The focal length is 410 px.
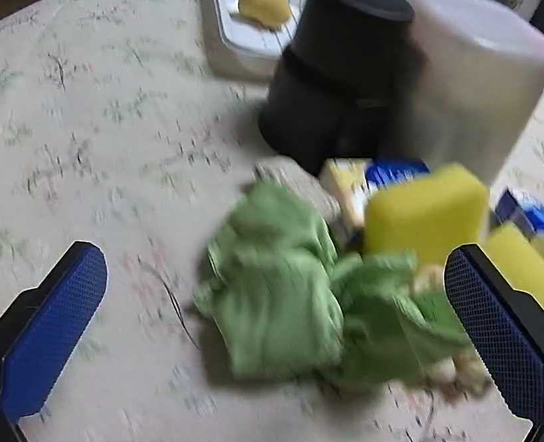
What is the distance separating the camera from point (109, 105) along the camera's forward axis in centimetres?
26.8

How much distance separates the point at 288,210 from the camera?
0.592 ft

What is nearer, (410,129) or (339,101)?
(339,101)

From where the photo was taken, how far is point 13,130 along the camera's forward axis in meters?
0.23

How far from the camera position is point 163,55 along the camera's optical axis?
1.055ft

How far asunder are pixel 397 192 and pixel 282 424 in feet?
0.40

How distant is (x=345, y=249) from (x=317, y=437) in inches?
4.20

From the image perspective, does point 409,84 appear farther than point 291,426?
Yes

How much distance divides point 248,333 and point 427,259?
0.10 m

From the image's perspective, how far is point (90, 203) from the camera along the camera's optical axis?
0.709ft

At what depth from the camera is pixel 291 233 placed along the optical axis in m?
0.17

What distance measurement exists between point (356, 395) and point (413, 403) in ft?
0.10

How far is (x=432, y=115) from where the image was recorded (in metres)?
0.24

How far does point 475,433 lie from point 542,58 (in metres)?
0.23

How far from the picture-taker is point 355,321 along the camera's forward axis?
16.7 centimetres

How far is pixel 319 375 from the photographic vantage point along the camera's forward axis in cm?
18.7

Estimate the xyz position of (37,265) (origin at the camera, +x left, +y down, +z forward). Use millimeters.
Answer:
(117, 28, 185)

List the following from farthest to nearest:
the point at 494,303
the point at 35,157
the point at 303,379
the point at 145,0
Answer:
1. the point at 145,0
2. the point at 35,157
3. the point at 303,379
4. the point at 494,303

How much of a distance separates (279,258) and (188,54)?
24.0 centimetres

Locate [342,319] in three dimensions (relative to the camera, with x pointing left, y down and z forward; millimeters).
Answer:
(-28, 41, 165)

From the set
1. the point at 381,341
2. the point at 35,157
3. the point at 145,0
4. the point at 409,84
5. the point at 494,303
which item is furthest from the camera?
the point at 145,0

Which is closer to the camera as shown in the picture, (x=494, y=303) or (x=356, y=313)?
(x=494, y=303)

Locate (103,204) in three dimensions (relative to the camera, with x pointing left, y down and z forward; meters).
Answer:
(0.094, -0.006, 0.218)
